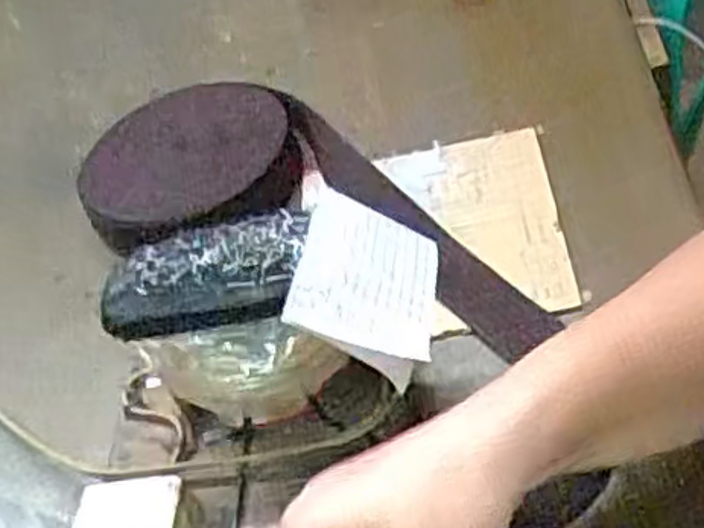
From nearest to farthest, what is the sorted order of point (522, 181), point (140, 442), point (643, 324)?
1. point (643, 324)
2. point (140, 442)
3. point (522, 181)

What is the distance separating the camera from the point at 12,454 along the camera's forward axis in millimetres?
500

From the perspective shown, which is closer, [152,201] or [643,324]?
[643,324]

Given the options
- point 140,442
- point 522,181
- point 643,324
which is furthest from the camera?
point 522,181

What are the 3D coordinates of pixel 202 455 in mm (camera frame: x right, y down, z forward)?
(-69, 90, 446)

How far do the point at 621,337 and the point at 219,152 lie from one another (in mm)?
333

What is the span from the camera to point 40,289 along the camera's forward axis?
2.009 feet

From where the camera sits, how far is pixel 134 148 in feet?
2.025

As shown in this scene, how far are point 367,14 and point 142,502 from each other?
70.4 centimetres

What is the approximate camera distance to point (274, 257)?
385 mm

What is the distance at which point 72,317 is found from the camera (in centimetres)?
57.6

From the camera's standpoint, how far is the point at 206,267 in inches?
15.31

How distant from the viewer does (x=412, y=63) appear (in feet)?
3.659

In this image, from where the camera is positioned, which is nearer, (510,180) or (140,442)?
(140,442)

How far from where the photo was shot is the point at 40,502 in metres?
0.475

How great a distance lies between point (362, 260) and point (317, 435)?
9.3 cm

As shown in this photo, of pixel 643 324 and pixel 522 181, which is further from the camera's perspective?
pixel 522 181

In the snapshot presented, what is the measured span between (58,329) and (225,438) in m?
0.180

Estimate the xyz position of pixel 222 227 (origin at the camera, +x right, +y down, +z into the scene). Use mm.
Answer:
(-55, -16, 400)

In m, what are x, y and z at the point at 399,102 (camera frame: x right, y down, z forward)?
(0.061, -0.208, 1.161)

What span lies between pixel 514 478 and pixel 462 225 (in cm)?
25.4

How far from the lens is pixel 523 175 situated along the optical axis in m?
0.568
